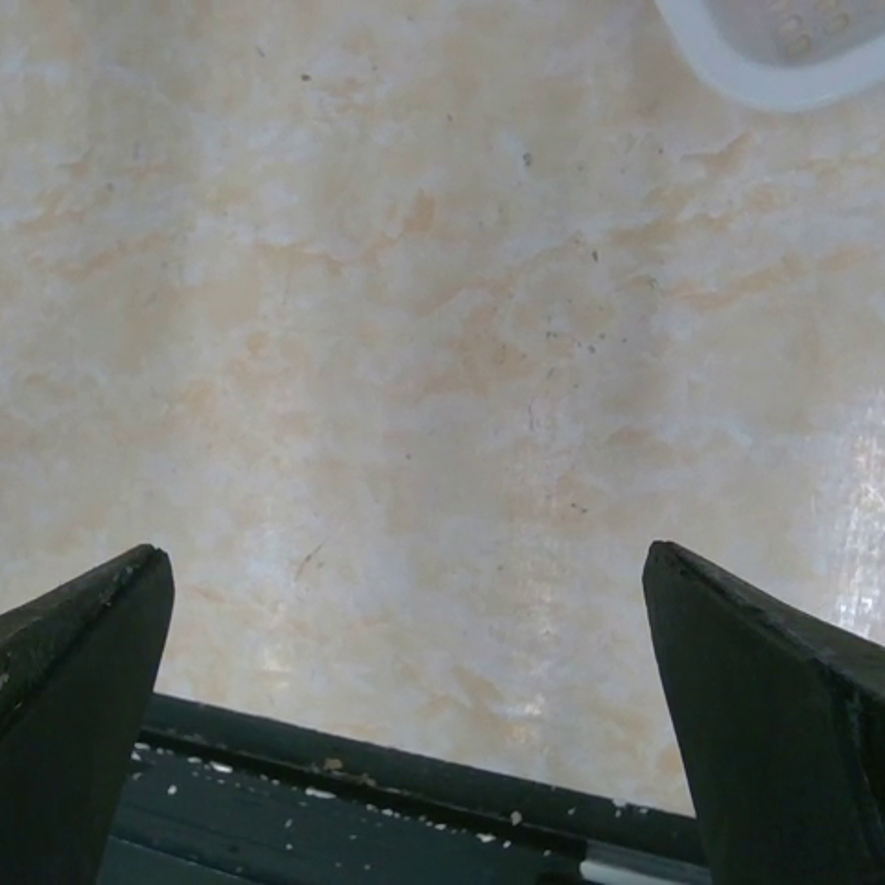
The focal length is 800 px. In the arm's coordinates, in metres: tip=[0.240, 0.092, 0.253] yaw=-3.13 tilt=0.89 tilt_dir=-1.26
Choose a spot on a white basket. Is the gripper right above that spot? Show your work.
White basket: at (777, 59)
Going straight down, the gripper lands at: (586, 476)
Gap right in the picture ≈ 0.073 m
Gap up in the picture ≈ 0.138 m
Picture right, in the arm's axes = (cos(yaw), sin(yaw)) = (cos(-3.13), sin(-3.13)) = (-1.000, -0.012)
Picture up, in the arm's axes = (-sin(yaw), cos(yaw)) = (0.012, -1.000)
Move = gap right × picture right + gap up × picture up = 0.073 × (-1.000, -0.012) + 0.138 × (0.012, -1.000) = (-0.071, -0.139) m
New position = tip + move = (0.240, 0.092) + (-0.071, -0.139) = (0.169, -0.047) m
Length of the move = √((-0.071)² + (-0.139)²) = 0.156 m
Lined up (within 0.02 m)? 0.156 ≥ 0.02, so no
